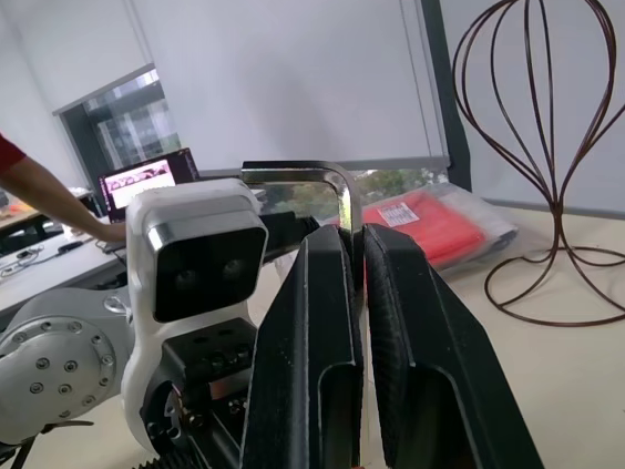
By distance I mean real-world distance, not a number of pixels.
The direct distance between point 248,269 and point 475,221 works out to 40.3 cm.
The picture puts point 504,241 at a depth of 50.7 cm.
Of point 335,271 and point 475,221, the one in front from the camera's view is point 335,271.
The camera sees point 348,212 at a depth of 9.8 cm.
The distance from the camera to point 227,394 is 16.3 cm.
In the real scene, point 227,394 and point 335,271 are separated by 10.7 cm, point to point.
